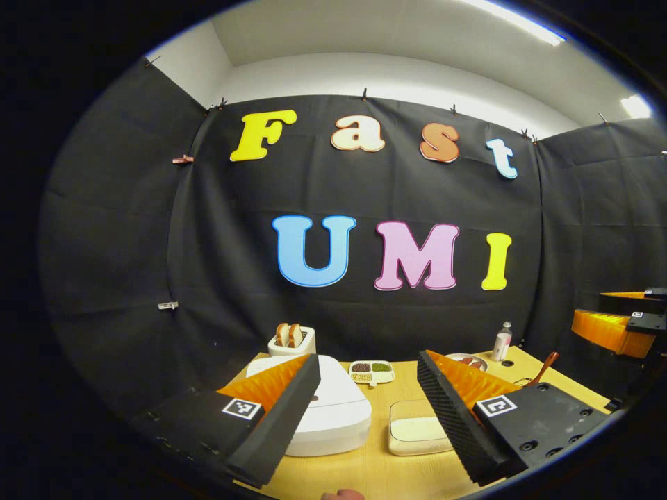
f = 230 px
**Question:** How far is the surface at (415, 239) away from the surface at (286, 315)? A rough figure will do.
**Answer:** around 62 cm

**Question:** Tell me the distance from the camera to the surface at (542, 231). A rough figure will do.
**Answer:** around 74 cm

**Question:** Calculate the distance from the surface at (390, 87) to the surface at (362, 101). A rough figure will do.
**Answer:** around 25 cm

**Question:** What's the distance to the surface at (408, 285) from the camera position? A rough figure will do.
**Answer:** around 83 cm

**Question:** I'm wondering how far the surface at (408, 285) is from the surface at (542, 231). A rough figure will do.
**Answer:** around 79 cm

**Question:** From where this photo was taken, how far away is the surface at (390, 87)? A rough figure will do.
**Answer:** around 87 cm

